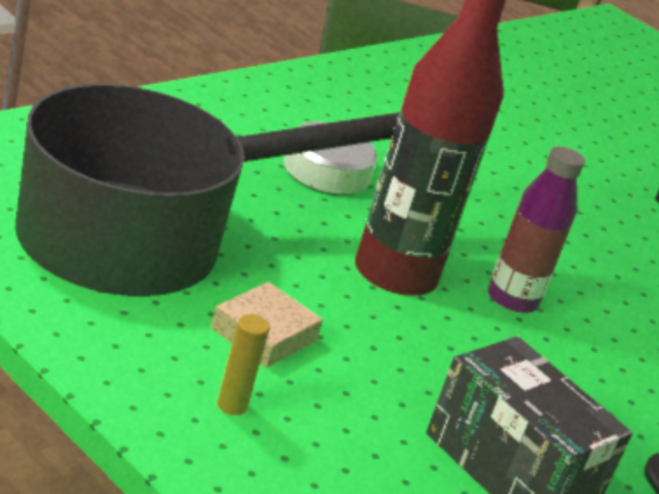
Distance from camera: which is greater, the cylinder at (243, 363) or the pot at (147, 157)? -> pot
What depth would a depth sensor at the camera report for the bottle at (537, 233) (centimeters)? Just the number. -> 115.1
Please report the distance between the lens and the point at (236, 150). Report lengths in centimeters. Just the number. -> 112.0
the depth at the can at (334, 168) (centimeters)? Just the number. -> 126.4
